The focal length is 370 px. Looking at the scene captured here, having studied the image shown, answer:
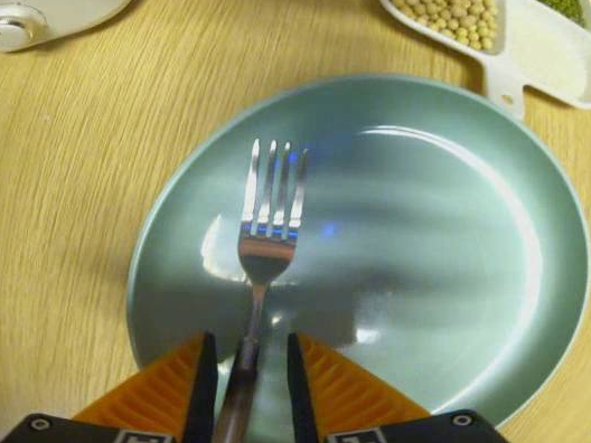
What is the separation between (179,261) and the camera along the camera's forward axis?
0.148 m

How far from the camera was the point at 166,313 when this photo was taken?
14.3 cm

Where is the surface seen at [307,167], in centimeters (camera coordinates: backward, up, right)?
(-15.5, 2.6, 0.5)

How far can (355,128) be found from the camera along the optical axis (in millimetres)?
153

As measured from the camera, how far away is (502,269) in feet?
0.511

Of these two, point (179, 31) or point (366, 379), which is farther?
point (179, 31)

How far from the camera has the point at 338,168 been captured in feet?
0.514

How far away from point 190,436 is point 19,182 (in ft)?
0.603

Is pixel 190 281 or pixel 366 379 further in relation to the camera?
pixel 190 281

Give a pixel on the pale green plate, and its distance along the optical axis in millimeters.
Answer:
(424, 244), 158 millimeters

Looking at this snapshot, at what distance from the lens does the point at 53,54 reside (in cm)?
16.9

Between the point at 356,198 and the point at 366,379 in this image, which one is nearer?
the point at 366,379

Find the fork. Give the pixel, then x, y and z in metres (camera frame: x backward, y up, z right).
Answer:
[261,244], at (-0.153, -0.011, -0.014)

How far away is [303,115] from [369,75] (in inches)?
1.30

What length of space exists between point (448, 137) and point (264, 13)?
12.3 cm

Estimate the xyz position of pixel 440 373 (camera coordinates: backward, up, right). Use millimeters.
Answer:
(-158, -87, 73)

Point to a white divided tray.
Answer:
(552, 54)

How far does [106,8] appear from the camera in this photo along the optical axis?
0.145 m

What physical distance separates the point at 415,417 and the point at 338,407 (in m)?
0.023

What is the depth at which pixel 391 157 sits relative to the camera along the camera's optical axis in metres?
0.156
